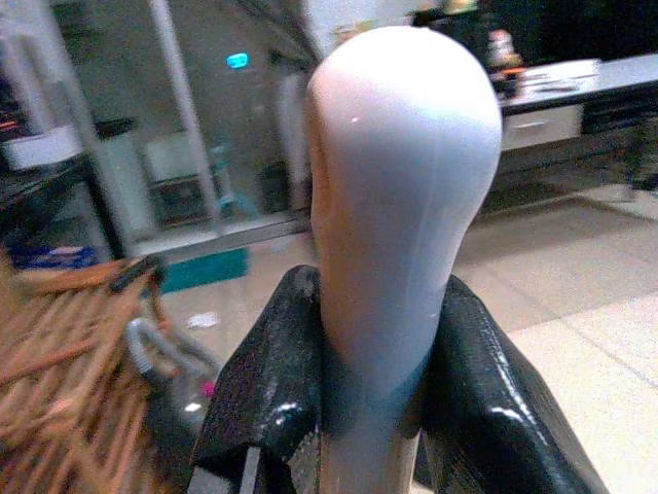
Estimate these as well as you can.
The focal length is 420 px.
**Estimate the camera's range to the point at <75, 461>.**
About 23.2 inches.

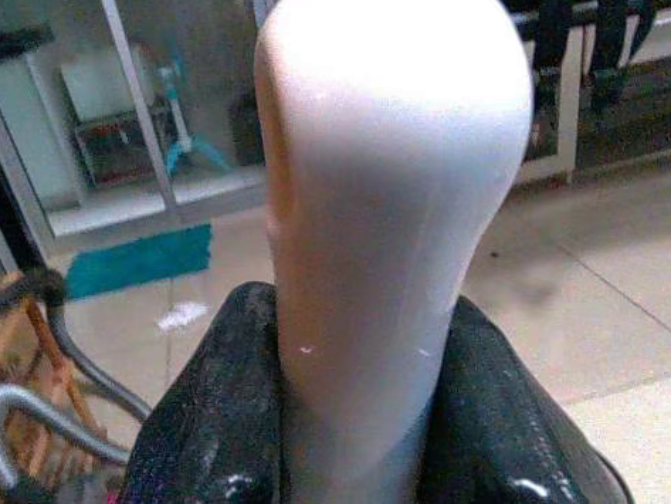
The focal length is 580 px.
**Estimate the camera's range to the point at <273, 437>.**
About 2.4 inches.

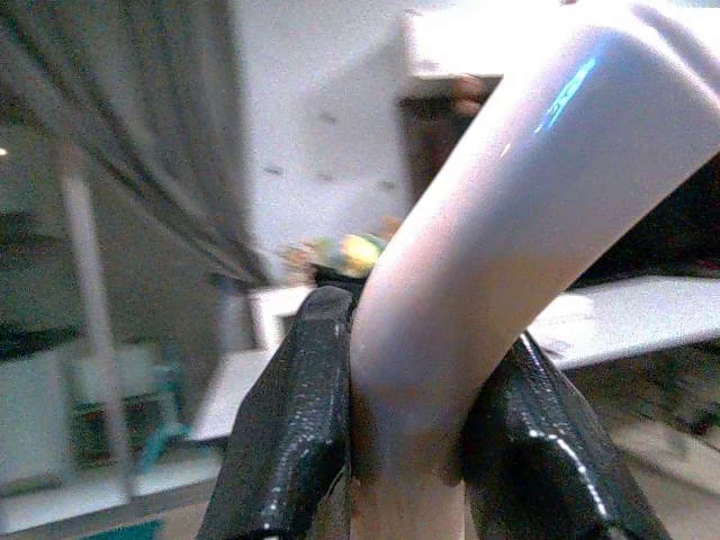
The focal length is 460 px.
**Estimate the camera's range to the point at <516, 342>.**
About 2.7 inches.

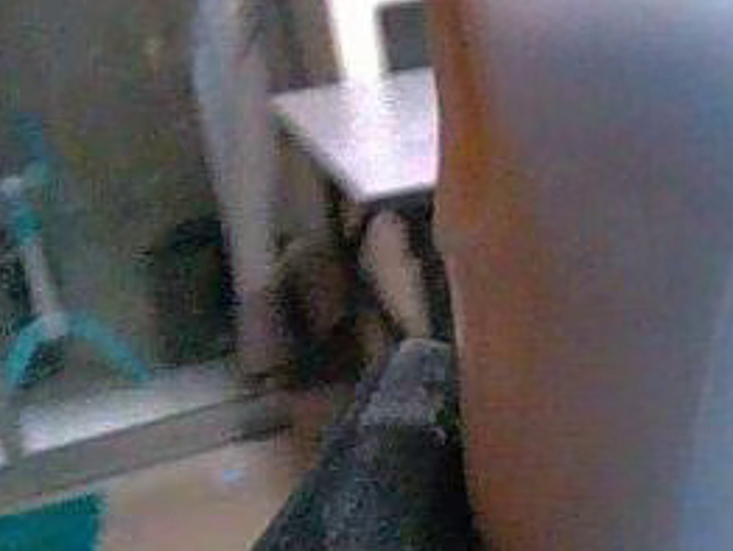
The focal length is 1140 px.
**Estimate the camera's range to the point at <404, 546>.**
About 2.6 inches.

